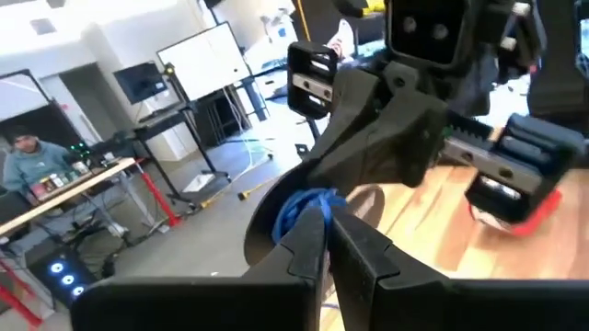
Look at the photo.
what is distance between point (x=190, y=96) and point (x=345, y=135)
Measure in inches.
approx 131.1in

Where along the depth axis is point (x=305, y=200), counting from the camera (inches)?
It's about 5.6in away.

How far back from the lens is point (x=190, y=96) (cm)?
Around 318.6cm.

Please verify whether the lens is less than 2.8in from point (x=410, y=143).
No.

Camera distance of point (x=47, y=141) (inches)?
Approximately 102.7in.

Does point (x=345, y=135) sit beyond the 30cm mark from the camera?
No.

